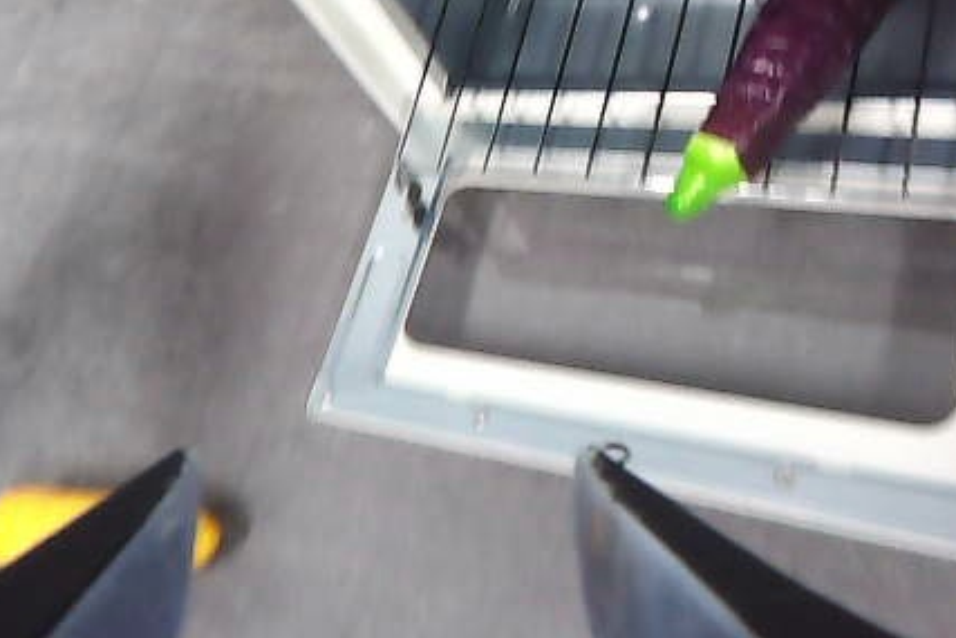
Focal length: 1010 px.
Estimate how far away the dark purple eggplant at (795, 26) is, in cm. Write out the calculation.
Real size ~ 3.7 cm
Edge pixels: (759, 8), (854, 58)
Size in pixels = sqrt((854 - 759)**2 + (58 - 8)**2) = 107 px
Distance from the camera = focal length * real size / size in pixels = 1010 * 3.7 / 107 = 34.9 cm
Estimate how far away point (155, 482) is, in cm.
11.6
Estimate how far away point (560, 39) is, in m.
0.510
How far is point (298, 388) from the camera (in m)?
0.510
